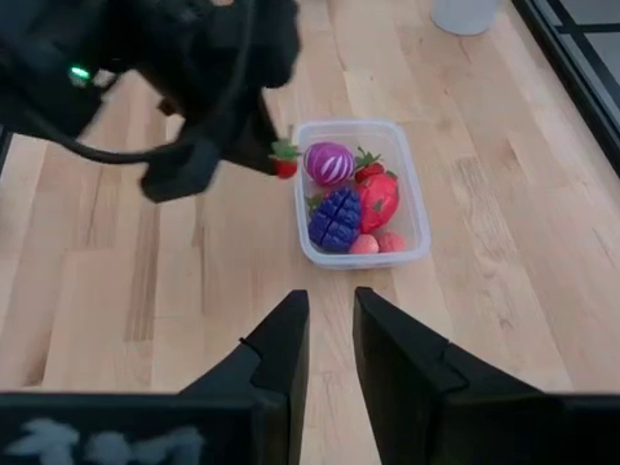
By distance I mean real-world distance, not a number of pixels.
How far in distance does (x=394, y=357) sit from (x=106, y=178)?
0.467 metres

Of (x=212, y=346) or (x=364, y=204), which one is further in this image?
(x=364, y=204)

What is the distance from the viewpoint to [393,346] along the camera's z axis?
0.074m

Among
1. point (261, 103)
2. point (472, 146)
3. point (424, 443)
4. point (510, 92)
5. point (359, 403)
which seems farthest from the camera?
point (510, 92)

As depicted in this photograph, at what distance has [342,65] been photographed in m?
0.585

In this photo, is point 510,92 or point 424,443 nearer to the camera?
point 424,443

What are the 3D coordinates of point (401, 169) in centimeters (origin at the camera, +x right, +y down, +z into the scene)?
(9.5, -6.6, 44.3)

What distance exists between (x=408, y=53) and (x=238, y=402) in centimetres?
65.1

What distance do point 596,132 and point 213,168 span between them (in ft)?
1.693

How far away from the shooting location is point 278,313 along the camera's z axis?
0.289ft

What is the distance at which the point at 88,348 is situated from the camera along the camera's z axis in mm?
365

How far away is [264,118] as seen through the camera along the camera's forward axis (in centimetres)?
32.9

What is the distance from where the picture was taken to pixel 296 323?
3.23 inches

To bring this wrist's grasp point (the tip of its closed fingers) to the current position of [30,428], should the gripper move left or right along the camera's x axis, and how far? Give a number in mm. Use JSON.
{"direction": "left", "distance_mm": 28}

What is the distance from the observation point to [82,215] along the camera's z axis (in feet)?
1.427

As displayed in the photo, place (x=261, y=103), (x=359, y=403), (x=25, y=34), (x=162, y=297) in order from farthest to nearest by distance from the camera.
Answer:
(x=162, y=297)
(x=359, y=403)
(x=261, y=103)
(x=25, y=34)

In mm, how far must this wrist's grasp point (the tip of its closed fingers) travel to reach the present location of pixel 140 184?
197

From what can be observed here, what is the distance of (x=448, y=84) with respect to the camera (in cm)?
57.8

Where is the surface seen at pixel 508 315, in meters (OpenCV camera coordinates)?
(0.192, 0.081, 0.412)

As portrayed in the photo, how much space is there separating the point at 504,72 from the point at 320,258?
16.91 inches

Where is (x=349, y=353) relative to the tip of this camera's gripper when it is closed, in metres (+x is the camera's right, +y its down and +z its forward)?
(0.031, 0.091, 0.272)

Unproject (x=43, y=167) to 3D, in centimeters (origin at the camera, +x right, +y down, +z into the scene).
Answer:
(-30.9, -7.6, 46.3)

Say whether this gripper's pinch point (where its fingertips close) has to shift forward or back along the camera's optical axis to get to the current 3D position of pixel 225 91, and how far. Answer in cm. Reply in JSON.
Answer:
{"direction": "forward", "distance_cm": 16.1}

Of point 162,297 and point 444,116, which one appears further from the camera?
point 444,116

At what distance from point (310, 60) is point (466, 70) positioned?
22.0 cm

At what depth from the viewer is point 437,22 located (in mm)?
645

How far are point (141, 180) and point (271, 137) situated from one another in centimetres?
12.3
